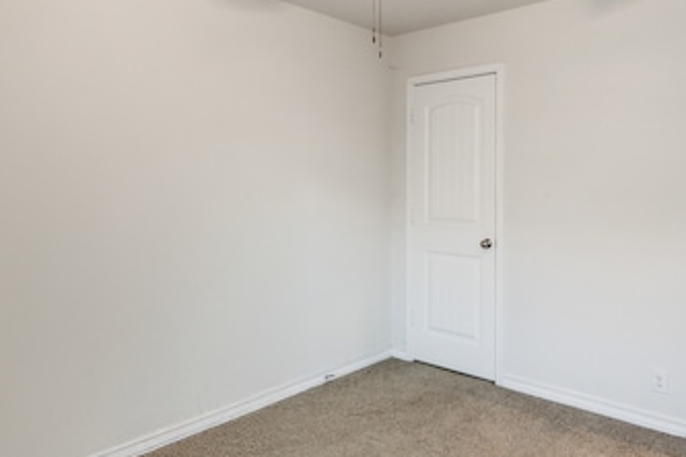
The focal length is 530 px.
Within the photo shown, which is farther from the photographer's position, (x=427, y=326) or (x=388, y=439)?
(x=427, y=326)

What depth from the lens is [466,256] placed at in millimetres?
3544

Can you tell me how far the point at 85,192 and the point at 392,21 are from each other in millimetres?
2104

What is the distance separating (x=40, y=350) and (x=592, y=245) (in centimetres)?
271

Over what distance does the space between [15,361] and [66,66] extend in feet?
4.15

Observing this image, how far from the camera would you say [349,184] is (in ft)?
12.2

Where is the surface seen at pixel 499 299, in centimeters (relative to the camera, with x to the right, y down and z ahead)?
(103, 45, 334)

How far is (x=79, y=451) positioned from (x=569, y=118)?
9.68 ft

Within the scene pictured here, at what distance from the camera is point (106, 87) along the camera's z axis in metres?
2.68

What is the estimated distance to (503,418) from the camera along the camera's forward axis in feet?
9.62

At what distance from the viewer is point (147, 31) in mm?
2773

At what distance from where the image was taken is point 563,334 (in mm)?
3022

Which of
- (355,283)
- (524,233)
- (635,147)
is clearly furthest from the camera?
(355,283)

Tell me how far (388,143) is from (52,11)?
2161mm

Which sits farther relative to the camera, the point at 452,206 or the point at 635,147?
the point at 452,206

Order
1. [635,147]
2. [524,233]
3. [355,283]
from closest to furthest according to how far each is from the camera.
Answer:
[635,147]
[524,233]
[355,283]

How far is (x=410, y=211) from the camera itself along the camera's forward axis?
387cm

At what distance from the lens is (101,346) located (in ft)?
9.09

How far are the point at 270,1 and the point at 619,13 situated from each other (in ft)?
6.63

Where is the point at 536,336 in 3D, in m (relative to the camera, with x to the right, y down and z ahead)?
(1.21, 0.66, 3.16)

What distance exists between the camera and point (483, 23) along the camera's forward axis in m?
3.28

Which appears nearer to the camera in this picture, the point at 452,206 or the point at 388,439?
the point at 388,439

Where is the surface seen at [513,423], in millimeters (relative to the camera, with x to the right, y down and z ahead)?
(953, 1056, 2872)
